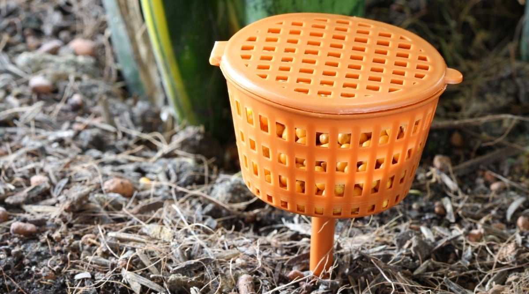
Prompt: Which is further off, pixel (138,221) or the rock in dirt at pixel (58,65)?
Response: The rock in dirt at pixel (58,65) is deeper.

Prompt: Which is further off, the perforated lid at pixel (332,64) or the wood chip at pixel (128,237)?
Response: The wood chip is deeper.

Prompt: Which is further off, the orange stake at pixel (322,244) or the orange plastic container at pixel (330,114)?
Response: The orange stake is deeper.

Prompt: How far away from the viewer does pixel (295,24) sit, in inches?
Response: Looks like 7.5 inches.

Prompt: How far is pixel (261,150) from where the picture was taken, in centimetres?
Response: That's 17.6 centimetres.

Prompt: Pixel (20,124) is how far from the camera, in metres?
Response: Estimated at 0.252 metres.

